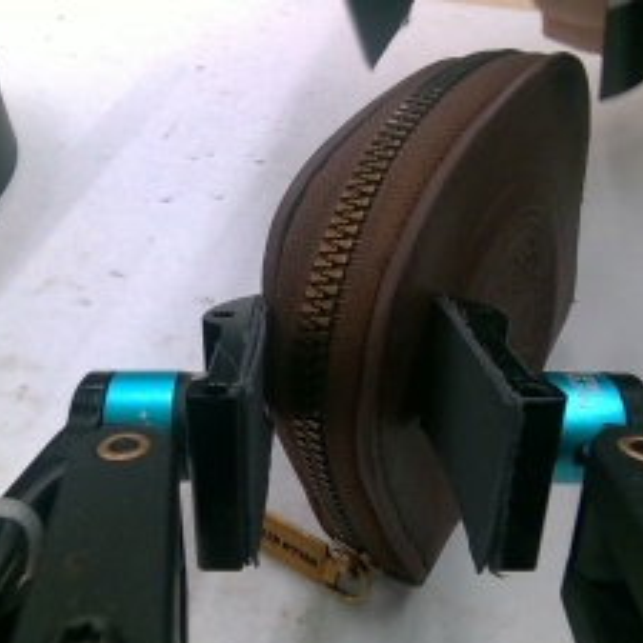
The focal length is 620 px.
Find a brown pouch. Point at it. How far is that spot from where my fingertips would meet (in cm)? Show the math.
Where the fingertips would meet: at (347, 383), depth: about 11.4 cm
Brown pouch: at (430, 207), depth: about 8.6 cm
Ahead = object depth - fingertip depth = 8.6 - 11.4 = -2.8 cm
Right of the fingertips: about 0.9 cm
Down from the fingertips: about -2.6 cm
Distance = sqrt(ahead^2 + right^2 + down^2) = sqrt((-2.8)^2 + 0.9^2 + (-2.6)^2) = 3.9 cm
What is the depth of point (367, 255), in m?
0.084
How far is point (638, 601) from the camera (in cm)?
5.8
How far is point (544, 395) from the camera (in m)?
0.072
